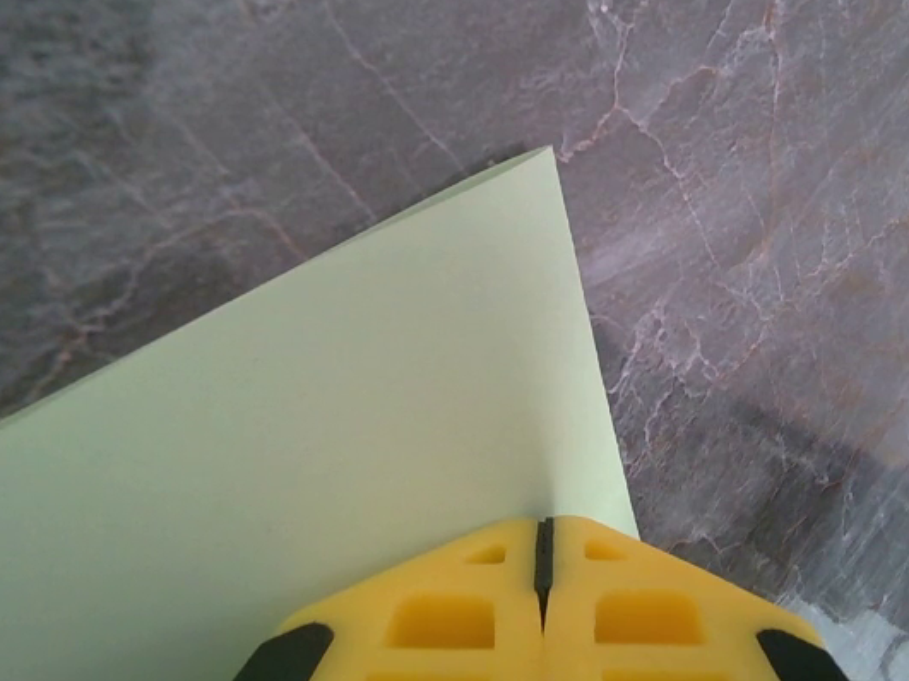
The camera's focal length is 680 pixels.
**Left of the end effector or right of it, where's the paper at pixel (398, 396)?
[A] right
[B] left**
B

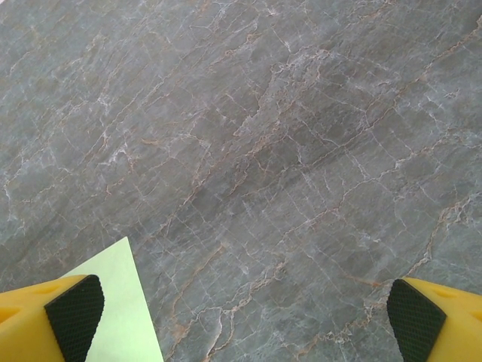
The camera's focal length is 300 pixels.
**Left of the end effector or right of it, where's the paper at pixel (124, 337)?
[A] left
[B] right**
A

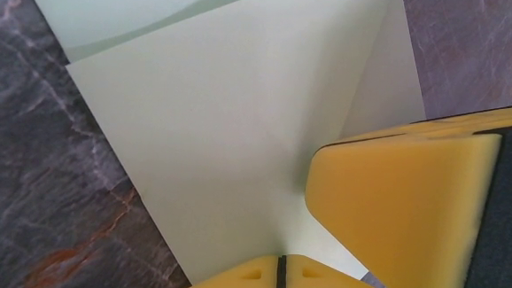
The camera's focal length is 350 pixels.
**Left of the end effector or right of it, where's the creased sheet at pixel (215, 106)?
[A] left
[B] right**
A

